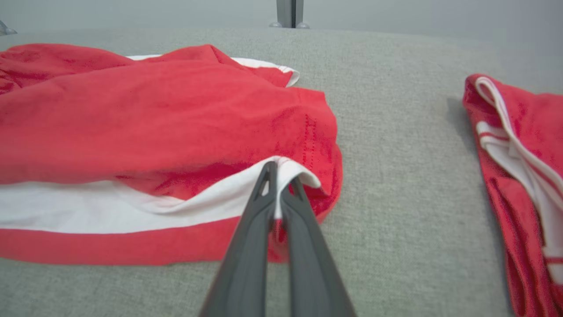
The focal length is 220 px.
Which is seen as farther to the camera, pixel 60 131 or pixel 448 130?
pixel 448 130

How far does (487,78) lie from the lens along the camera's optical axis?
145 mm

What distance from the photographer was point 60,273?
114mm

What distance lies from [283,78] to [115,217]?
0.492ft

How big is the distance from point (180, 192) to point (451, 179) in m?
0.17

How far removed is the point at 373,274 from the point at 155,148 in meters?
0.13

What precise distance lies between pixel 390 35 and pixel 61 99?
32.6cm

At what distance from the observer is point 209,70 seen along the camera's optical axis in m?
0.14

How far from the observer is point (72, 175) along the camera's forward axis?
0.368 feet

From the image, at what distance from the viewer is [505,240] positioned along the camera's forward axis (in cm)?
10.9

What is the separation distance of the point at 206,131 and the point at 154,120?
3.3 cm

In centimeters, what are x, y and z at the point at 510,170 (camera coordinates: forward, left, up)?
(12.5, -13.9, -0.9)

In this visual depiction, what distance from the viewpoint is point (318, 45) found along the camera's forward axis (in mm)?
247

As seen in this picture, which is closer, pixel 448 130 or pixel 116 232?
pixel 116 232

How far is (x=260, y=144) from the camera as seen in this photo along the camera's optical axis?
0.12 meters

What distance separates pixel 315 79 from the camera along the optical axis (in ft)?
0.66

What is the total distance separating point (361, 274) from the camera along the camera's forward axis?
0.11 m

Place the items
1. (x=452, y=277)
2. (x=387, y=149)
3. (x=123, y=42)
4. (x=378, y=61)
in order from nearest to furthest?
(x=452, y=277)
(x=387, y=149)
(x=378, y=61)
(x=123, y=42)

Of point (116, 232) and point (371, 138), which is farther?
point (371, 138)

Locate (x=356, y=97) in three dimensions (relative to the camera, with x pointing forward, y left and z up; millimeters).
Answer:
(184, -65, 50)

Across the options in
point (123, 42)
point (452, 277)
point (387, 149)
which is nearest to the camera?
point (452, 277)

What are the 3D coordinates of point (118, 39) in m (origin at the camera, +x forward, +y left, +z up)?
(0.283, 0.221, 0.157)

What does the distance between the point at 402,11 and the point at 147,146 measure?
1.900 feet
